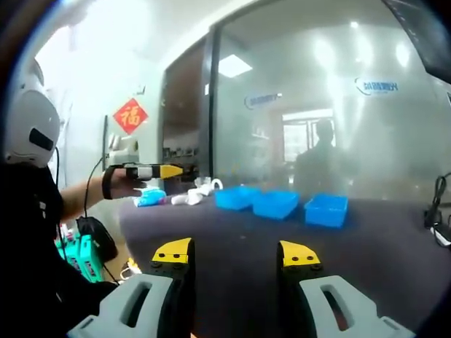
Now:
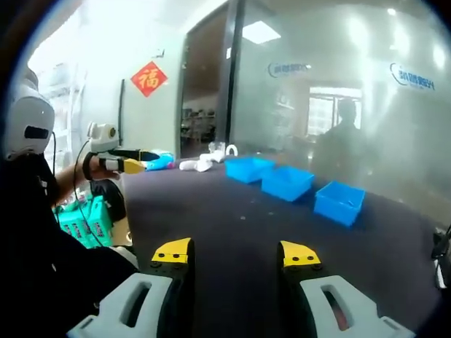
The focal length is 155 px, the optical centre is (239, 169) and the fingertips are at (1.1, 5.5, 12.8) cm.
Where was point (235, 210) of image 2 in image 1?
[232, 233]
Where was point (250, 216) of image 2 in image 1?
[248, 236]
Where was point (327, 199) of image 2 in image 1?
[315, 209]
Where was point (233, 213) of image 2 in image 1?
[231, 236]
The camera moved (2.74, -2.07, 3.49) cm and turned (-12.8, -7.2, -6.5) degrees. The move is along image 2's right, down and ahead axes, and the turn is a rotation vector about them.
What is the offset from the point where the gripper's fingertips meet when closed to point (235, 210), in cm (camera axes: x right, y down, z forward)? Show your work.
Same point in image 1: (232, 233)
Lens distortion: too large to triangulate
Depth by eye ≈ 34.9 cm
Right of the camera ≈ -0.9 cm
Down from the camera ≈ 9.4 cm
From the fingertips = (right, down, depth) - fingertips = (-0.9, 9.4, 34.9) - (1.1, 5.5, 12.8) = (-2.0, 3.9, 22.1) cm
Between the fingers? no
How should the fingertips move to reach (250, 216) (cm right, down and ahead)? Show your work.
Same point in image 1: (248, 236)
Lens distortion: too large to triangulate
Depth by eye ≈ 32.6 cm
Right of the camera ≈ 2.3 cm
Down from the camera ≈ 10.3 cm
From the fingertips = (right, down, depth) - fingertips = (2.3, 10.3, 32.6) - (1.1, 5.5, 12.8) = (1.2, 4.8, 19.8) cm
Between the fingers? no
